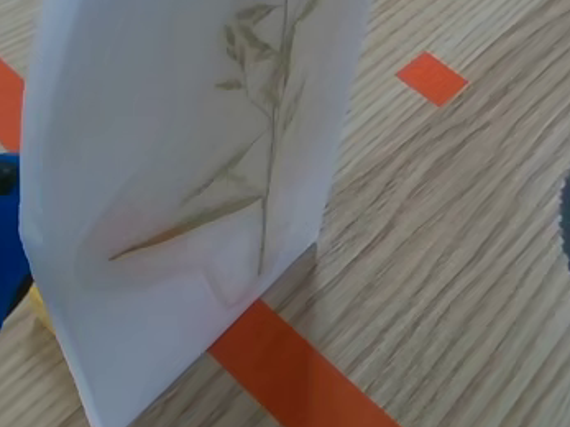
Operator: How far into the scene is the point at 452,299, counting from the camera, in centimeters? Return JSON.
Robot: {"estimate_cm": 18.1}
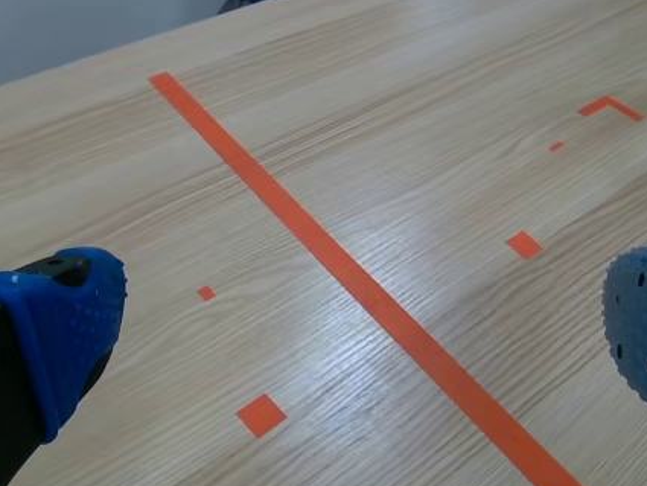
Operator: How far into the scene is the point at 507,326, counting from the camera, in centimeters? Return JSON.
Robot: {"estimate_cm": 37.1}
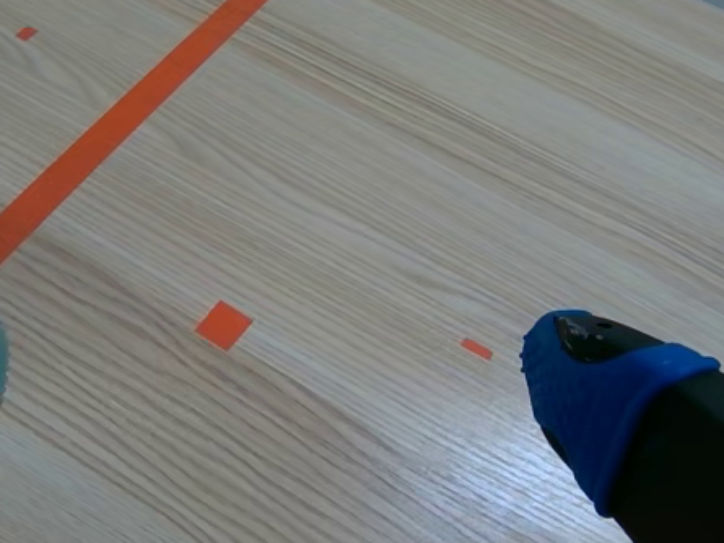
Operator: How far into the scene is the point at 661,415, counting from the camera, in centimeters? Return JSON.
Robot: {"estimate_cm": 8.6}
